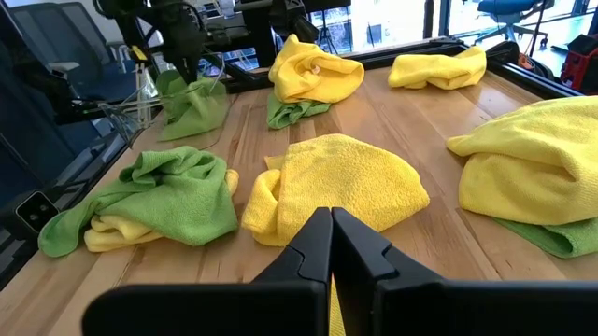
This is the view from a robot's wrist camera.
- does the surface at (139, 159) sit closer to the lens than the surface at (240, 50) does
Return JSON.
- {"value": true}
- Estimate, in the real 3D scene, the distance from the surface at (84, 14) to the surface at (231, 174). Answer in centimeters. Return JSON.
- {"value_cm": 314.7}
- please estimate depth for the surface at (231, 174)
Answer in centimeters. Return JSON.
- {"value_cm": 40.2}
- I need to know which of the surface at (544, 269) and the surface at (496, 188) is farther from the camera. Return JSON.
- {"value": "surface at (496, 188)"}
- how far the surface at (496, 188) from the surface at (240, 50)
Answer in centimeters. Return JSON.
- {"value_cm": 108.5}
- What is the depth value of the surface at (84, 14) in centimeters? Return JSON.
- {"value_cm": 259.4}
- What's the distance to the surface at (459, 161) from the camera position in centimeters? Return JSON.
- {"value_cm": 38.2}
